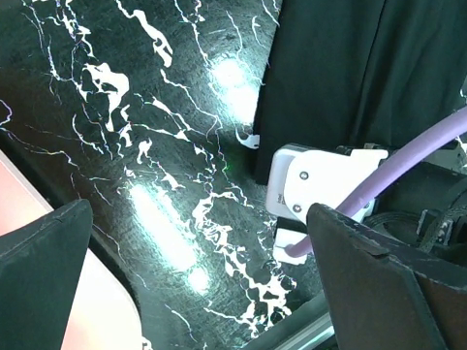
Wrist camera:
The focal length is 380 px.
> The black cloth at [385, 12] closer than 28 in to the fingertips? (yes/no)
Yes.
